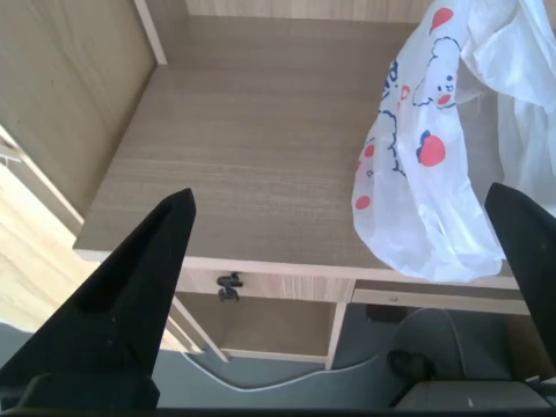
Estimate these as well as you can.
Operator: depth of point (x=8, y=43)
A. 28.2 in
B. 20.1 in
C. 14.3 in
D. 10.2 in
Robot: C
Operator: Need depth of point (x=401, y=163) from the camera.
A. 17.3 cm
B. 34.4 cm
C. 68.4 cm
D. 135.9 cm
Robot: B
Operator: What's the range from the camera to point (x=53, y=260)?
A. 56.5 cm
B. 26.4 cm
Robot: A
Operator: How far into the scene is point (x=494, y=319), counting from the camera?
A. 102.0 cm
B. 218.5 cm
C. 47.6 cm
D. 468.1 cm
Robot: A
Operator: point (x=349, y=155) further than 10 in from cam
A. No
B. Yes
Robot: B
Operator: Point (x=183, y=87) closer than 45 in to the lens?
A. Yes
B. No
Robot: A
